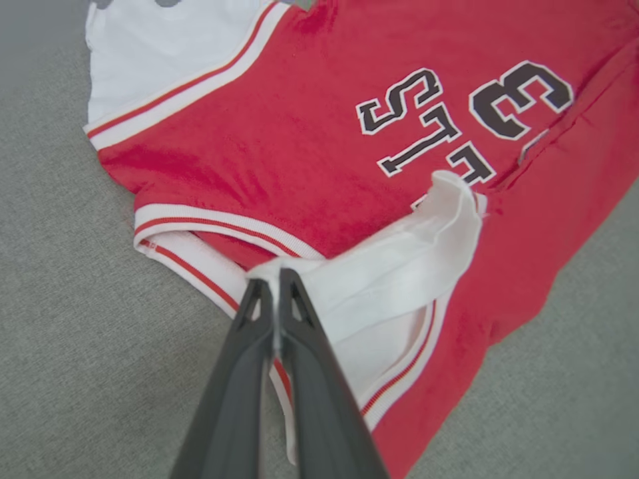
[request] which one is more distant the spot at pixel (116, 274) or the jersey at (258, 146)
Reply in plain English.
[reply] Measured from the camera, the farther of the spot at pixel (116, 274) and the jersey at (258, 146) is the jersey at (258, 146).
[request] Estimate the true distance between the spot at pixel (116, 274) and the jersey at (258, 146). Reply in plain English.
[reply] Going straight from the spot at pixel (116, 274) to the jersey at (258, 146) covers 10.7cm.
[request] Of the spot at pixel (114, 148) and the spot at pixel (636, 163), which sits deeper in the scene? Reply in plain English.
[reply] Of the two, the spot at pixel (114, 148) and the spot at pixel (636, 163), the farther is the spot at pixel (636, 163).
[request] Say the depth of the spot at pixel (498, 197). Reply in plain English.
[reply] The depth of the spot at pixel (498, 197) is 19.6cm.
